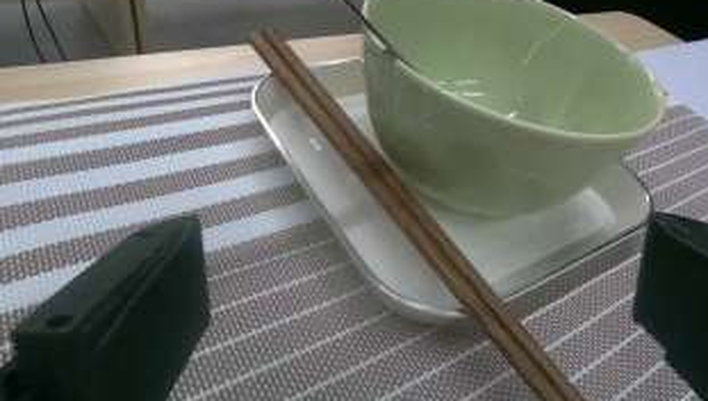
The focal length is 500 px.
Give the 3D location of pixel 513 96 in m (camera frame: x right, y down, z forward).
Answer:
(0.081, -0.053, 0.248)

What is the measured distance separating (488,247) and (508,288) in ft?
0.07

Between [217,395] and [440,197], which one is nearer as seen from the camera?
[217,395]

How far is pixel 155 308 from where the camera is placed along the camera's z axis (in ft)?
0.25

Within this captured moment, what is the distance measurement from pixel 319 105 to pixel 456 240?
8.2 centimetres

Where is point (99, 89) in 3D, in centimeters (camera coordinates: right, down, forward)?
(-13.7, -6.0, 27.2)

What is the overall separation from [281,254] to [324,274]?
0.72 inches

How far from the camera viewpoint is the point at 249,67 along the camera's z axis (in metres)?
0.31

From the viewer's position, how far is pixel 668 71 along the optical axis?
14.83 inches

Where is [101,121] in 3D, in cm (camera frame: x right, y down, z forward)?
(-11.3, -3.5, 22.6)

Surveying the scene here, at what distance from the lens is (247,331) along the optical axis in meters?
0.16

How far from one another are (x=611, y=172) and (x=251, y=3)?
1.81m

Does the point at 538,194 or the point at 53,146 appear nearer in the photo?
the point at 538,194

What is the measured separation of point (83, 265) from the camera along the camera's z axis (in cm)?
16.9

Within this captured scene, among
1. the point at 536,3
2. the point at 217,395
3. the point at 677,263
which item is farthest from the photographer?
the point at 536,3

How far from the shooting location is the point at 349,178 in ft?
0.71

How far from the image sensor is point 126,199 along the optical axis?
193 mm

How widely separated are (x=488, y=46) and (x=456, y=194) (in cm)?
9.3

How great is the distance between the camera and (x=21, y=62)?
4.398 feet

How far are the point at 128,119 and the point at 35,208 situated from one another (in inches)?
2.47

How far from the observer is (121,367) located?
0.07m

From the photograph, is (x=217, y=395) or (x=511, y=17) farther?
(x=511, y=17)

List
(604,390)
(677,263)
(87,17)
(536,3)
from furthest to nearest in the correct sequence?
(87,17) → (536,3) → (604,390) → (677,263)
